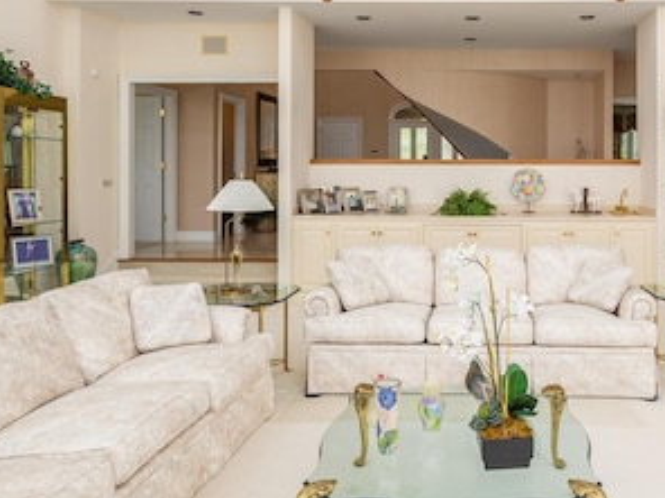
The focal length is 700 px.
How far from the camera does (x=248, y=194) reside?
4.74 meters

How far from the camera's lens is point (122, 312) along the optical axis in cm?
376

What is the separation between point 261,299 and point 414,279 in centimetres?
96

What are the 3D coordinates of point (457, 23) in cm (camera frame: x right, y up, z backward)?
(131, 237, -713)

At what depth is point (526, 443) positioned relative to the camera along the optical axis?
7.39 ft

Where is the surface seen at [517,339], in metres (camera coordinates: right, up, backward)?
(1.06, -0.52, -3.93)

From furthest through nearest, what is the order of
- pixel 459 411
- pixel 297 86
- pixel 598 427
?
pixel 297 86, pixel 598 427, pixel 459 411

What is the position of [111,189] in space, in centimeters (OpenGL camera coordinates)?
(-223, 65, -795)

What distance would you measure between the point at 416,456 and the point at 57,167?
5045mm

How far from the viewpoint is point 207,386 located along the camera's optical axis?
10.6 feet

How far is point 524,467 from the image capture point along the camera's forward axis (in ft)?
7.37

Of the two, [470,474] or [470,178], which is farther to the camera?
[470,178]

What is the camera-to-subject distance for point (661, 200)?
6132 mm

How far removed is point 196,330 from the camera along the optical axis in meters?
3.82

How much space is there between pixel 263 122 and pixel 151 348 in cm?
823

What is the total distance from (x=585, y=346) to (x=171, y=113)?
764cm

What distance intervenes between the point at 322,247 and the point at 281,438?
3.42m

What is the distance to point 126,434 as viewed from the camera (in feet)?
8.65

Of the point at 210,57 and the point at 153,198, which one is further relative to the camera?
the point at 153,198

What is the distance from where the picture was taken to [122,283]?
3.93m

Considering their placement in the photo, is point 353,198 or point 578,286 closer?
point 578,286

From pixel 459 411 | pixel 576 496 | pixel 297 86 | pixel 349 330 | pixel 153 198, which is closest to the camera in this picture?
pixel 576 496

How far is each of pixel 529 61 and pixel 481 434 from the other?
23.8 feet
